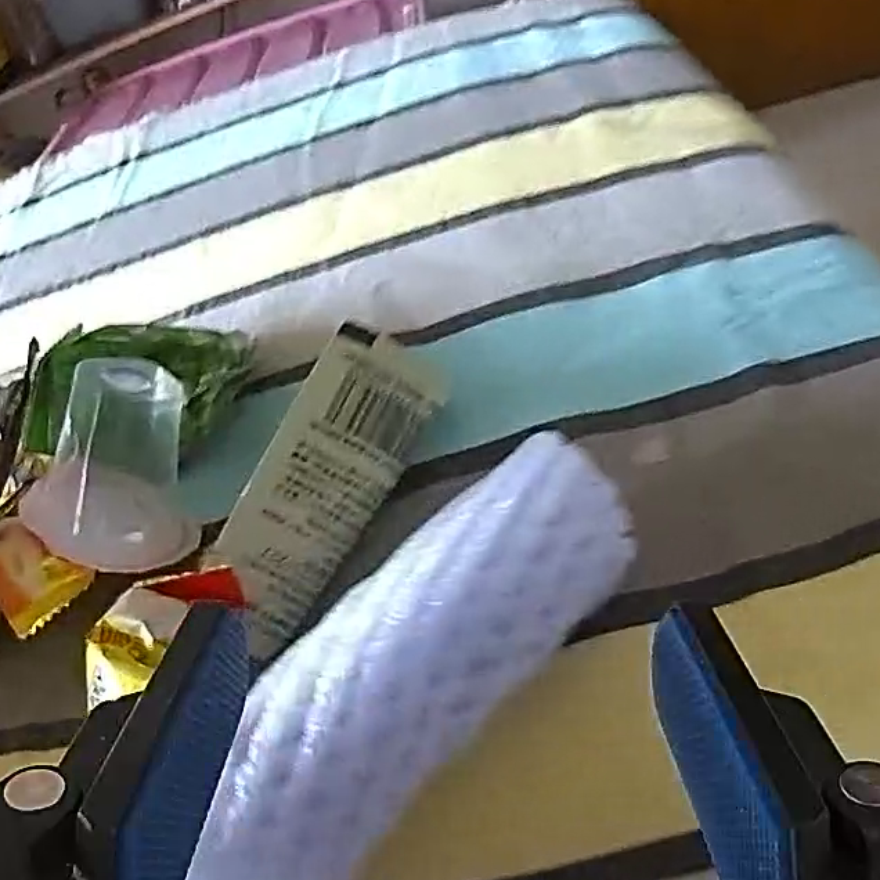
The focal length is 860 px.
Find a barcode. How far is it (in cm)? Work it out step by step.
Location: (367, 411)
Edges: (336, 392), (415, 435)
Size in the image = √((415 - 336)² + (435 - 392)²) = 90 px
Physical size ≈ 2.1 cm
Distance = focal length × physical size / size in the image = 860 × 2.1 / 90 = 20.1 cm
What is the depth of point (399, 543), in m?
0.192
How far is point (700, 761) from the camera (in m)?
0.091
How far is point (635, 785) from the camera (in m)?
0.139
